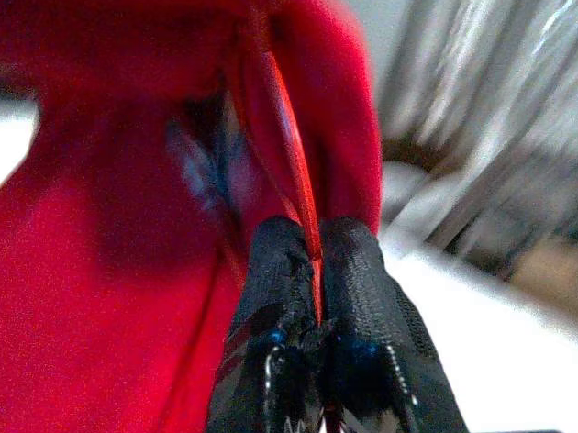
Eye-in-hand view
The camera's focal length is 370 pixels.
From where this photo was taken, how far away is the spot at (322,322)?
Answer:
64 mm
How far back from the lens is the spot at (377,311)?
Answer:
61 mm
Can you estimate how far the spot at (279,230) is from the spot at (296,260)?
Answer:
11 mm
